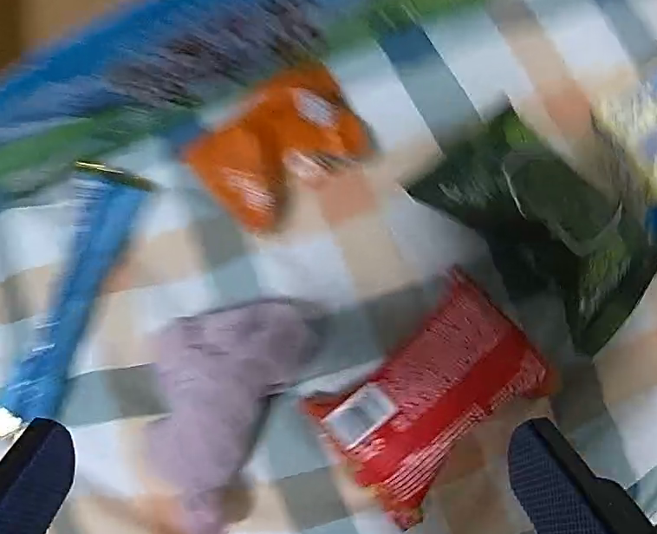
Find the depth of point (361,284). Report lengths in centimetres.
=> Estimated at 25.6 cm.
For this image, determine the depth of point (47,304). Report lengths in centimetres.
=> It's roughly 27.3 cm from the lens.
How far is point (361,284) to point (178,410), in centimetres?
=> ~10.8 cm
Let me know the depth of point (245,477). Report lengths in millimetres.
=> It's roughly 238 mm from the lens.
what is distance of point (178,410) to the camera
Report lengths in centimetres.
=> About 24.8 cm from the camera.
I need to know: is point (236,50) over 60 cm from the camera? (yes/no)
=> No.
